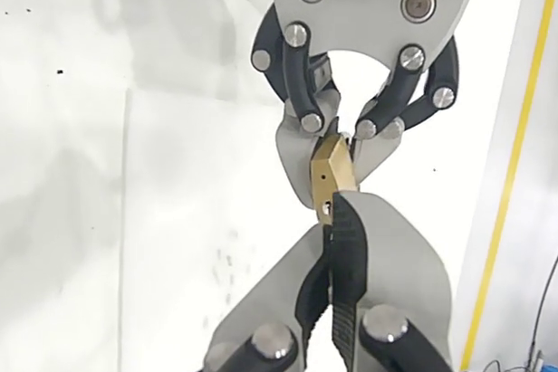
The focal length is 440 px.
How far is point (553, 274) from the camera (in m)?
2.876
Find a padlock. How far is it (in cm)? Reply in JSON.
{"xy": [331, 170], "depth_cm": 17.4}
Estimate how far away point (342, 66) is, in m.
0.350
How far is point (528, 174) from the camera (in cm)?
231.5
